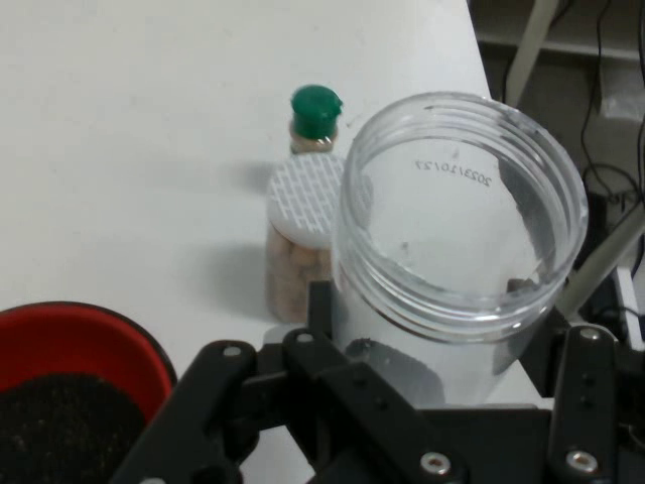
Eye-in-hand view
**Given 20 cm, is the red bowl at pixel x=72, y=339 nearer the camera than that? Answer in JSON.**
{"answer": false}

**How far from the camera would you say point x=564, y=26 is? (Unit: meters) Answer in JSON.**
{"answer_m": 1.264}

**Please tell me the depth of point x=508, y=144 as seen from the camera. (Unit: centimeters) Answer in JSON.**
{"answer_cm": 17.4}

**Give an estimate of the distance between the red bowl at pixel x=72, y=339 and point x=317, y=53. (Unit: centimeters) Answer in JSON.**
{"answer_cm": 38.7}

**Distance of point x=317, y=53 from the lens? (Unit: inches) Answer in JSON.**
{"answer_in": 24.9}

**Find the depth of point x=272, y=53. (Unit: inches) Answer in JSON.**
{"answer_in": 24.6}

